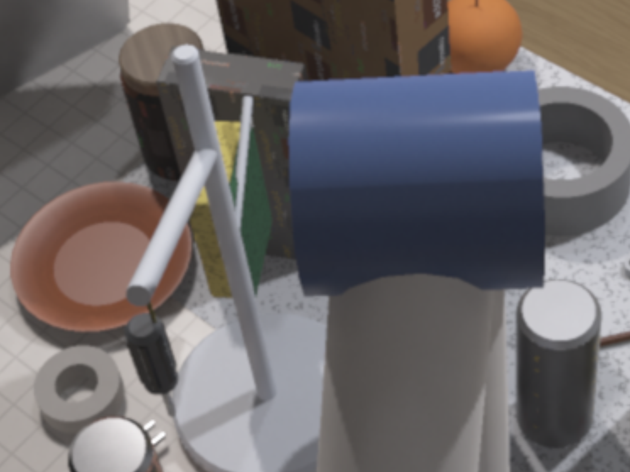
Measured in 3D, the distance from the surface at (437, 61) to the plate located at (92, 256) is 315 millimeters.
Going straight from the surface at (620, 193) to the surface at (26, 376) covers 462 millimeters.
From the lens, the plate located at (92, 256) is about 1187 millimeters away.
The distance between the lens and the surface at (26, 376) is 1133 millimeters.
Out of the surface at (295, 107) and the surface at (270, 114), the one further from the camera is the surface at (270, 114).
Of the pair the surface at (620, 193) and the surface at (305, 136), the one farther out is the surface at (620, 193).
